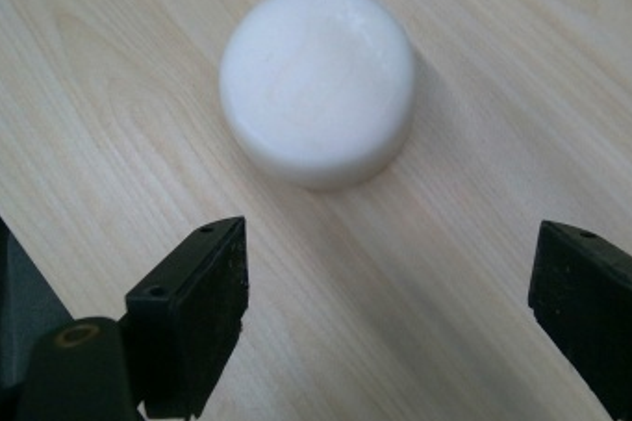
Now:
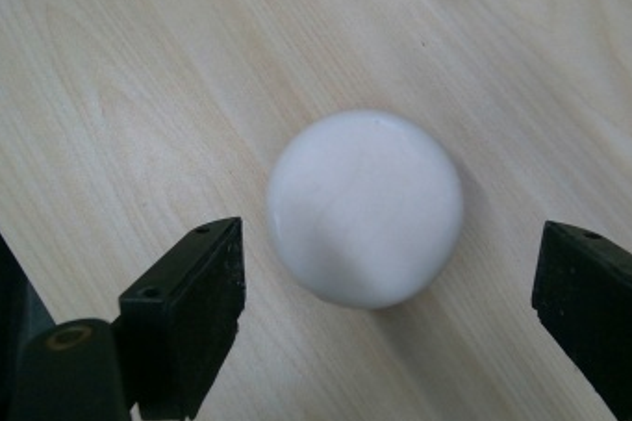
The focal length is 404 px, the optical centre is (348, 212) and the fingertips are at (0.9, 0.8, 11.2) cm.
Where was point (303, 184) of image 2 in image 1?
[254, 56]
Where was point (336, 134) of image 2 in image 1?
[282, 6]
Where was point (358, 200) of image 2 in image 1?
[309, 63]
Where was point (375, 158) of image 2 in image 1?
[322, 23]
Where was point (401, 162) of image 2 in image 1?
[348, 24]
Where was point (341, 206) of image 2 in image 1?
[294, 72]
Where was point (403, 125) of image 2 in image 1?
out of view
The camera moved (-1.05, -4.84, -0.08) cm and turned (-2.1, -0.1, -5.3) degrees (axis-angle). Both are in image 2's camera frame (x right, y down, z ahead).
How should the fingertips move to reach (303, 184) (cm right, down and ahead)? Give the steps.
In image 1: (254, 56)
Lens distortion: small
Corrected for the turn = (254, 56) rotated by (2.1, 0.1, 5.3) degrees = (269, 31)
Parallax in y = 31 - 184 = -153 px
Pixels from centre = 31 - 212 = -181 px
Depth = (focal length * move down - pixels from centre * move ahead) / parallax = (404 * (-4.84) - (-181) * (-0.08)) / (-153) = (-1955.36 - 14.48) / (-153) = -1969.84 / (-153) = 12.9 cm
Right of the camera = (x - centre x) * depth / focal length = (303 - 348) * 12.9 / 404 = -1.4 cm
Down from the camera = (y - centre y) * depth / focal length = (184 - 212) * 12.9 / 404 = -0.9 cm
From the fingertips = (right, down, depth) - fingertips = (-1.4, -0.9, 12.9) - (0.9, 0.8, 11.2) = (-2.3, -1.7, 1.7) cm
Between the fingers? no
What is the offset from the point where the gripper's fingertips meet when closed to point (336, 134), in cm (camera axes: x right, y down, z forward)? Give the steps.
In image 1: (282, 6)
Lens distortion: small
Corrected for the turn = (282, 6) rotated by (2.1, 0.1, 5.3) degrees = (302, -18)
Parallax in y = -18 - 134 = -152 px
Pixels from centre = -18 - 212 = -230 px
Depth = (focal length * move down - pixels from centre * move ahead) / parallax = (404 * (-4.84) - (-230) * (-0.08)) / (-152) = (-1955.36 - 18.4) / (-152) = -1973.76 / (-152) = 13.0 cm
Right of the camera = (x - centre x) * depth / focal length = (336 - 348) * 13.0 / 404 = -0.4 cm
Down from the camera = (y - centre y) * depth / focal length = (134 - 212) * 13.0 / 404 = -2.5 cm
From the fingertips = (right, down, depth) - fingertips = (-0.4, -2.5, 13.0) - (0.9, 0.8, 11.2) = (-1.3, -3.3, 1.8) cm
Between the fingers? no
